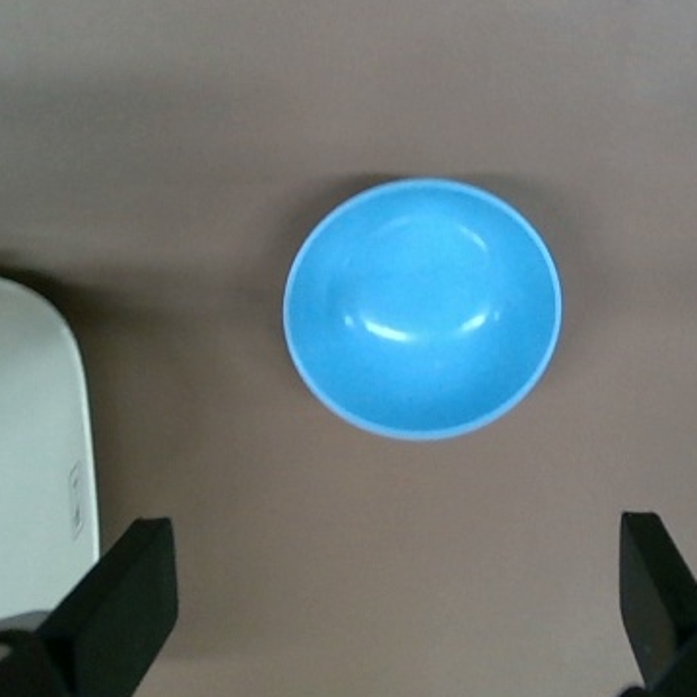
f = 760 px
The tool-frame vertical offset from the gripper line to the blue bowl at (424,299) comes out to one centimetre up.
